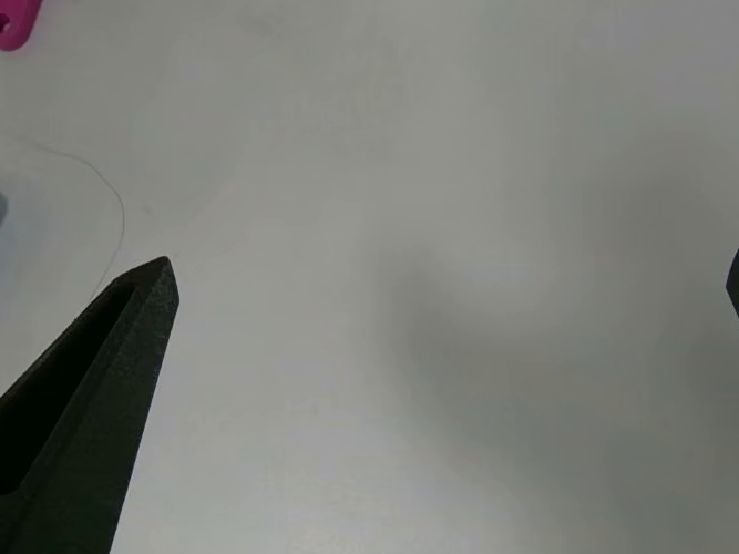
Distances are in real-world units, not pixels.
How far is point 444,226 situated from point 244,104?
9.3 cm

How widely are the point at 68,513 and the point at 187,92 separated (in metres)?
0.234

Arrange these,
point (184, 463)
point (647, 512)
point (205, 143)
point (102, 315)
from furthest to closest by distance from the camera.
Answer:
point (205, 143)
point (184, 463)
point (647, 512)
point (102, 315)

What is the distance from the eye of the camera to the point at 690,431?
0.237 m

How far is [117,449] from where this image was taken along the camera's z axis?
0.097 m

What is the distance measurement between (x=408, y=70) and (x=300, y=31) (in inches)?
1.83

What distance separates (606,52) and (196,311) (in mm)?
182

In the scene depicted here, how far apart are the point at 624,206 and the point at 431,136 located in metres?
0.075

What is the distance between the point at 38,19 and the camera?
30.7cm

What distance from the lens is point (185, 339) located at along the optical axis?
26.9cm

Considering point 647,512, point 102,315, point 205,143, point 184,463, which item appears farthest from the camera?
point 205,143

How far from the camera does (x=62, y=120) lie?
0.296 m

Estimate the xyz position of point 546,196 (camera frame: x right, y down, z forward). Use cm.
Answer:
(6.5, -2.9, 26.2)

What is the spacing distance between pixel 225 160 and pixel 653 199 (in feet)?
0.526

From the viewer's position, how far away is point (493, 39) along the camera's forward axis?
10.95 inches

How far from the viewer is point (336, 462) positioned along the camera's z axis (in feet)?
0.822

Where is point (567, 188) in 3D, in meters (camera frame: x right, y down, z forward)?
(0.072, -0.032, 0.262)

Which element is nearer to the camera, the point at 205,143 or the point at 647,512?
the point at 647,512

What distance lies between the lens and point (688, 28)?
0.269m

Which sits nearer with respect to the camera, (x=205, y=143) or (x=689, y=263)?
(x=689, y=263)

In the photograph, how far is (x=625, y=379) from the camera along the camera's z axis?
0.799 ft

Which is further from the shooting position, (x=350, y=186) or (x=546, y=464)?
(x=350, y=186)

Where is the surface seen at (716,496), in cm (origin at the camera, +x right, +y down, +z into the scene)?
(11.5, 7.3, 23.1)
